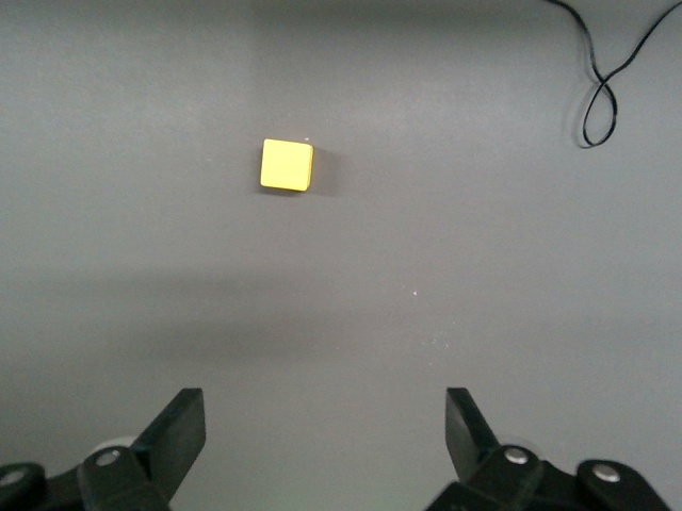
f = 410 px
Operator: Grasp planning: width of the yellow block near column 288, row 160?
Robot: 0.053 m.
